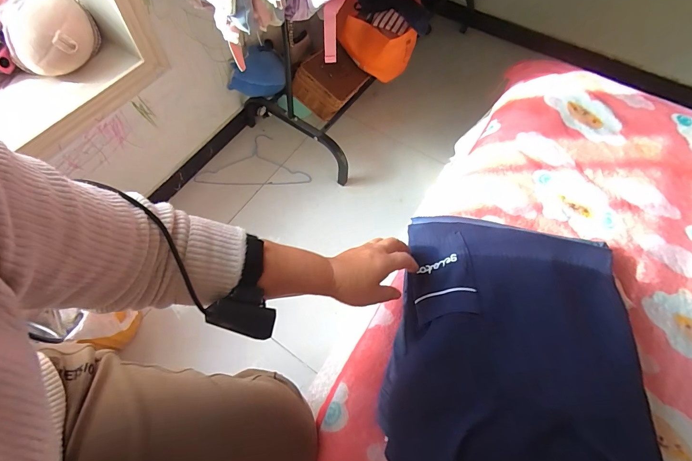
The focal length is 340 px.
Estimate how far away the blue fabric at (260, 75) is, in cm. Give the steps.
Opposite edges: (228, 83), (285, 83)
True size ≈ 18.0 cm
Apparent size = 285 − 228 = 57 px
Distance = focal length × true size / apparent size = 340 × 18.0 / 57 = 107.4 cm
